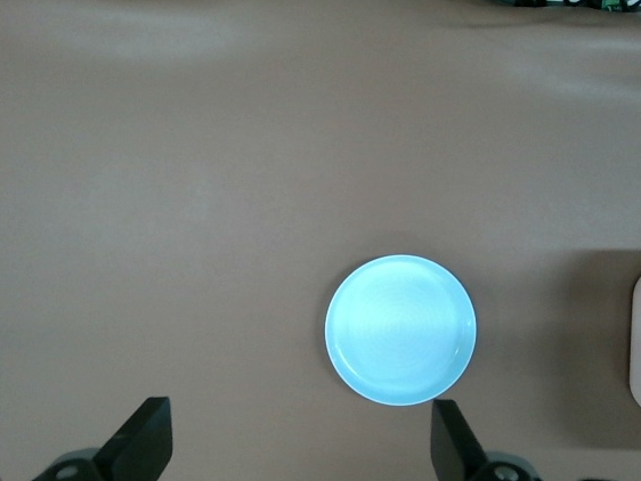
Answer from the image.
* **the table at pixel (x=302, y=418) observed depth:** 0.555 m
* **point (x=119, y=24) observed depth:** 0.568 m
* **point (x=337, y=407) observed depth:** 0.555 m
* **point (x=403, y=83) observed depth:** 0.565 m
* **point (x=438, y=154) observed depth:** 0.562 m
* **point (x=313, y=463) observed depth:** 0.554 m
